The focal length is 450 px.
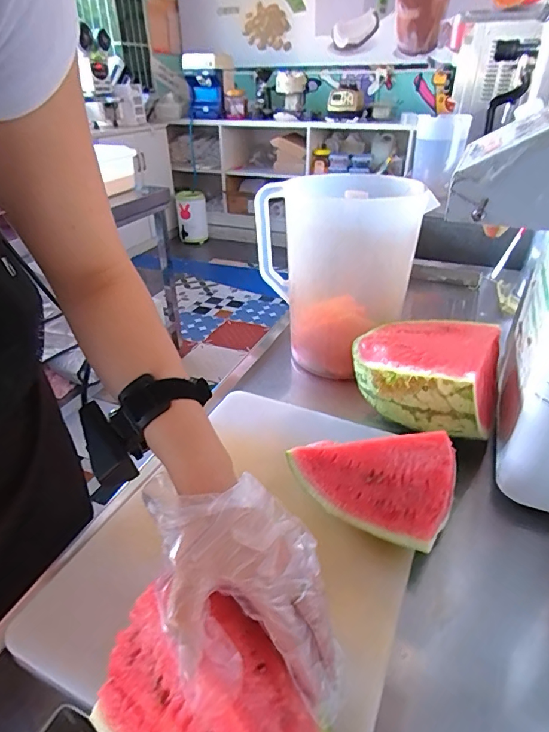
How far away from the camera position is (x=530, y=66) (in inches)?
58.45

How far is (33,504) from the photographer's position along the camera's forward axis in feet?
1.715

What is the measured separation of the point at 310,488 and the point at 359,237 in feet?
1.038

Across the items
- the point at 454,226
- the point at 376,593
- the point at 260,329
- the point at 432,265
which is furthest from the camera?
the point at 260,329

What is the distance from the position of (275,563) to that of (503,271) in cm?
107.1

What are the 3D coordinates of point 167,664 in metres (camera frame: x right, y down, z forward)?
(-0.065, 0.180, 0.270)

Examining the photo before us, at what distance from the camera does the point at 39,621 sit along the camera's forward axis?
378mm

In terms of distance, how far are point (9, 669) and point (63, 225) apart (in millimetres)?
340

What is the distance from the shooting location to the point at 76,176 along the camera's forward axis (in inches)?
12.12

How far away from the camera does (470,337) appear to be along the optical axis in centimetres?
56.0

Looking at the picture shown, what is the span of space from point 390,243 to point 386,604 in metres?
0.412

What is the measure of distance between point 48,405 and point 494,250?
4.383ft

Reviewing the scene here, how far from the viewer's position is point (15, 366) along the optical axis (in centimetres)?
44.8

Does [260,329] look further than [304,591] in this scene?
Yes

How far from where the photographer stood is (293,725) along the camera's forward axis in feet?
0.866

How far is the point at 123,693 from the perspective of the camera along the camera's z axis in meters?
0.281

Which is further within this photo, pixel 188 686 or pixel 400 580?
pixel 400 580

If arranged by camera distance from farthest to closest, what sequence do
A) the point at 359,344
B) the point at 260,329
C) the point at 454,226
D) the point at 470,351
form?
1. the point at 260,329
2. the point at 454,226
3. the point at 359,344
4. the point at 470,351

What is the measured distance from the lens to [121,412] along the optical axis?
1.191ft

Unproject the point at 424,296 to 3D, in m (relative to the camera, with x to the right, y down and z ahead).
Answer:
(0.396, -0.183, 1.174)

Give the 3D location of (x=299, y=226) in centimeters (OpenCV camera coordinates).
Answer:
(3.5, -19.2, 61.6)

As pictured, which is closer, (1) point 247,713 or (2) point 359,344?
(1) point 247,713

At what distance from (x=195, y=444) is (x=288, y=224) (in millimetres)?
404
